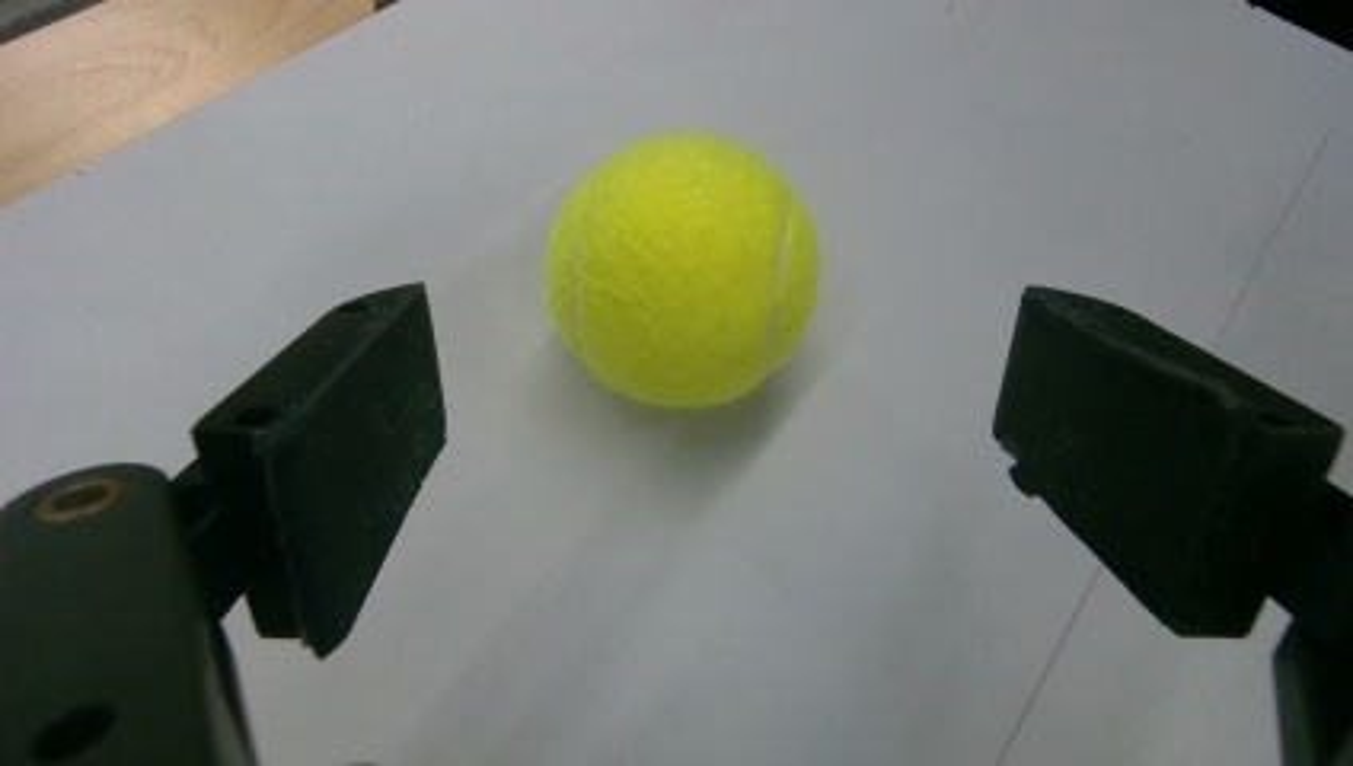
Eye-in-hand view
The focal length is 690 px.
The tennis ball seen at (684, 240) is approximately 6.2 centimeters in width.
Measured from the camera, the tennis ball seen at (684, 240) is 14.3 centimeters away.
